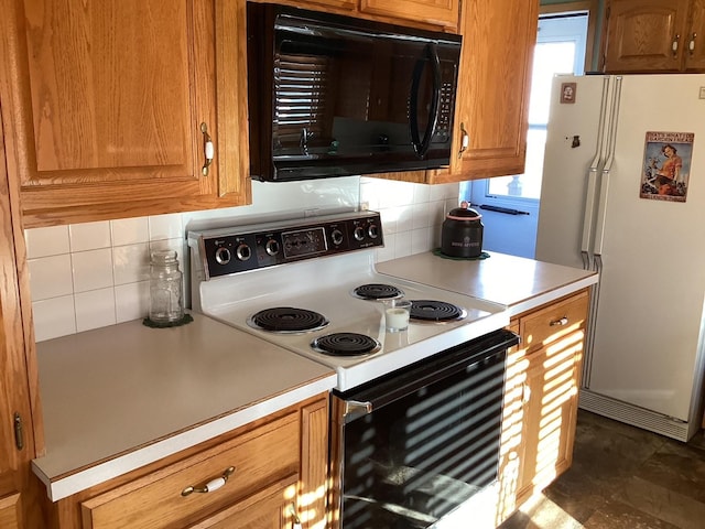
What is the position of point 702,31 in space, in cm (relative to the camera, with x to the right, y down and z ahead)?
(161, -107, 299)

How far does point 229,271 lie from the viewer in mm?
1852

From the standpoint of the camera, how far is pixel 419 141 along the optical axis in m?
1.97

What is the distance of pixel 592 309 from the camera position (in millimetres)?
3217

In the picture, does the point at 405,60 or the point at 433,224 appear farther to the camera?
the point at 433,224

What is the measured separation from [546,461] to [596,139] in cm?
154

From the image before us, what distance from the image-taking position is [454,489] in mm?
1970

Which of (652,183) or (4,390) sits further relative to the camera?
(652,183)

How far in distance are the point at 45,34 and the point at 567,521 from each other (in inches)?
90.1

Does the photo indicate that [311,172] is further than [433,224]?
No

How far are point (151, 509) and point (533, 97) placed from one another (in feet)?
12.1

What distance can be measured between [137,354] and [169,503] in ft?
1.44

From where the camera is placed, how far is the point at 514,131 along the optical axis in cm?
243

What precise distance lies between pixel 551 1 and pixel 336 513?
3333mm

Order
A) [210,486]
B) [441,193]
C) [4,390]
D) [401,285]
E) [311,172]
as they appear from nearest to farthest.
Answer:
[4,390], [210,486], [311,172], [401,285], [441,193]

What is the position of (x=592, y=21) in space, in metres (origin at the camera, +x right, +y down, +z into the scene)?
(1.32, -1.33, 3.57)

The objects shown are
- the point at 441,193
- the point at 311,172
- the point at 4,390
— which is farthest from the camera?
the point at 441,193

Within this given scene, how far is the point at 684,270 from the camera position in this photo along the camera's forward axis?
9.48 feet

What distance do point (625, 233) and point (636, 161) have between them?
0.33m

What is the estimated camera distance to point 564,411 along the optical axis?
8.22 ft

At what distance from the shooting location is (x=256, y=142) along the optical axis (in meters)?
1.63

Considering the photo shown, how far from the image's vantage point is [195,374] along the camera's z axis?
1466mm

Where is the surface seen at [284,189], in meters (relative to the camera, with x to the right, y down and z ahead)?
(-0.22, -0.24, 2.07)
